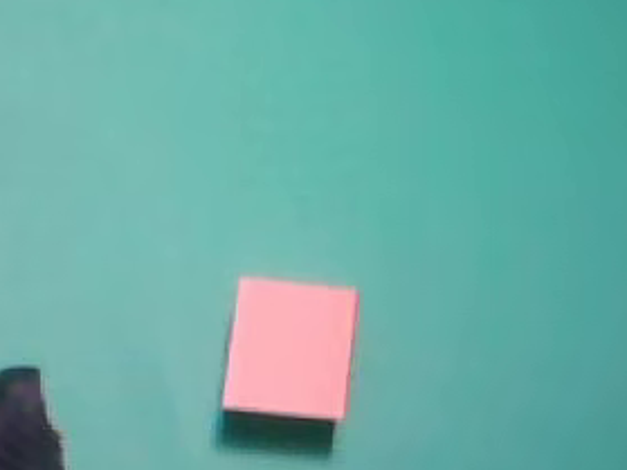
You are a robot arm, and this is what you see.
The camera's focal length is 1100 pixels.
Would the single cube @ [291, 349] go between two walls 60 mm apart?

yes

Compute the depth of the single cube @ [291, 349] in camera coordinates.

264 mm

